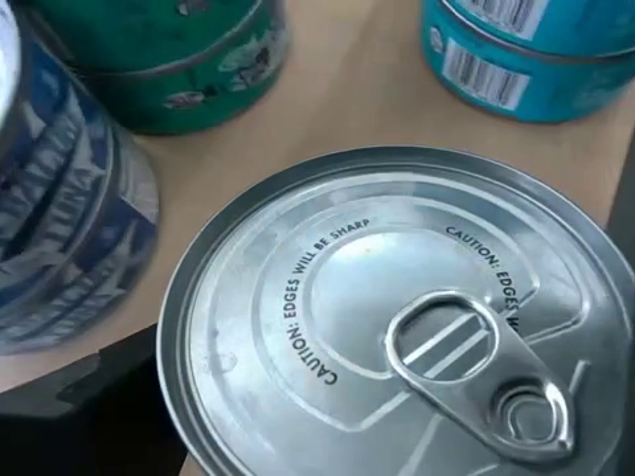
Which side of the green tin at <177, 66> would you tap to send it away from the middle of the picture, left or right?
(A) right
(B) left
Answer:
(A) right
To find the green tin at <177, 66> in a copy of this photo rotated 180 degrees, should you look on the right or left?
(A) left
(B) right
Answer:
(B) right
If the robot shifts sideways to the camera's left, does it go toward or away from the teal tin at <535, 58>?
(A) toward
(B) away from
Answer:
(B) away from
